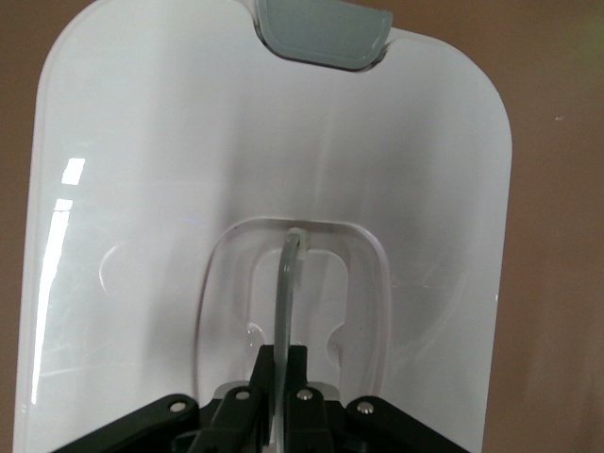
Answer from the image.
Operator: What's the camera depth reading for pixel (279, 138)? Tell me briefly.
Robot: The camera sees pixel (279, 138) at a depth of 20.0 centimetres.
Operator: What's the camera depth reading for pixel (515, 107)? Tell me briefly.
Robot: The camera sees pixel (515, 107) at a depth of 39.6 centimetres.
Operator: What's the camera depth reading for pixel (154, 16)? Tell me briefly.
Robot: The camera sees pixel (154, 16) at a depth of 17.5 centimetres.
